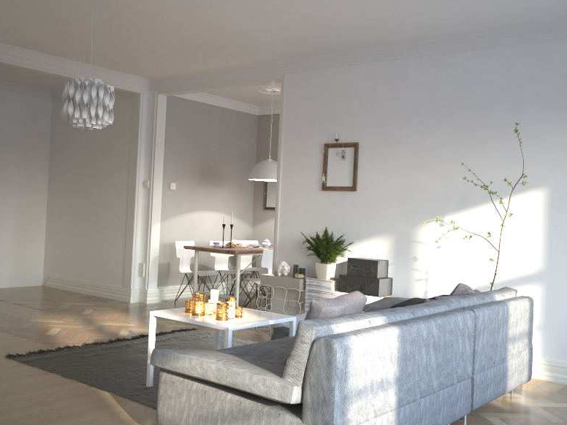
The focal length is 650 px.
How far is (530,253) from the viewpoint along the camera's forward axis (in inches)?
205

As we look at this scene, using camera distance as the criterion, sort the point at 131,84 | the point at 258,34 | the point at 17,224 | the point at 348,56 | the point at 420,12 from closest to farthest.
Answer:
the point at 420,12, the point at 258,34, the point at 348,56, the point at 131,84, the point at 17,224

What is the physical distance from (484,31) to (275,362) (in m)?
3.50

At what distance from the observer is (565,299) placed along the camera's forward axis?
16.6ft

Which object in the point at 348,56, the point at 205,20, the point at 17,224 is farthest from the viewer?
the point at 17,224

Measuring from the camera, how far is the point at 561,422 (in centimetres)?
403

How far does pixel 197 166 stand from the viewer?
8.84 meters

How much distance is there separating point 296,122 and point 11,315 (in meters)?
3.57

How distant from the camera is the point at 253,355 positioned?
11.4 ft

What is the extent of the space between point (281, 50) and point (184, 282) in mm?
3733

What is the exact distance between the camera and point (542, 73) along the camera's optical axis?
521 cm

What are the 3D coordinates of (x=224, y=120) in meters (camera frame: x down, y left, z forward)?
(-1.31, 0.84, 9.23)

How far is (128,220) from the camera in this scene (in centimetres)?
808

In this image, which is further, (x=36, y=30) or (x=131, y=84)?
(x=131, y=84)

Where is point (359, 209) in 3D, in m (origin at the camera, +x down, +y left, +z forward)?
(-0.03, -0.72, 6.20)

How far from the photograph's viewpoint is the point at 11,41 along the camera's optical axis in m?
6.42

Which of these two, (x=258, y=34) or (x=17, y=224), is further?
(x=17, y=224)

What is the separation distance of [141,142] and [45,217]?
2245mm

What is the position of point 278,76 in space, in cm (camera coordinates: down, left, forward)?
(-144, 6, 685)

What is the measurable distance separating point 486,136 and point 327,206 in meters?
1.68

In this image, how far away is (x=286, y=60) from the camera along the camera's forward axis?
21.9 feet

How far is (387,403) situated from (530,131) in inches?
123
